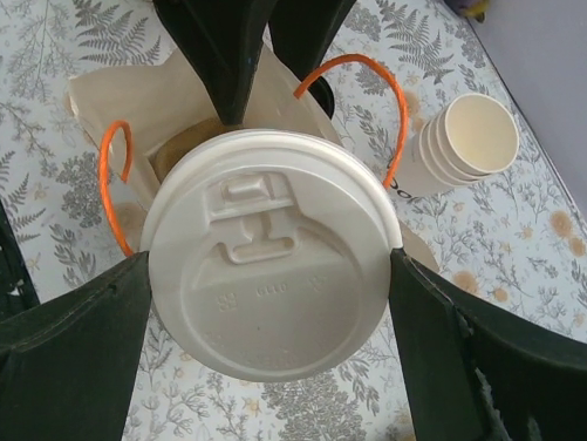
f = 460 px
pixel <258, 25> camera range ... 21.4 cm
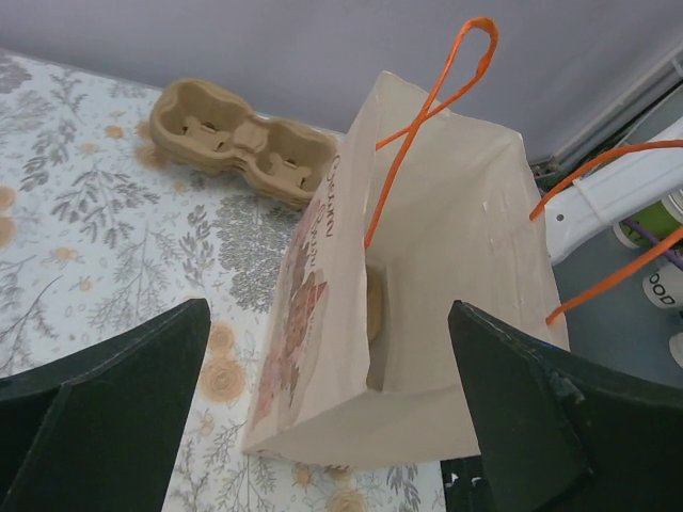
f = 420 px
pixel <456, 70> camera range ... 59.7 cm
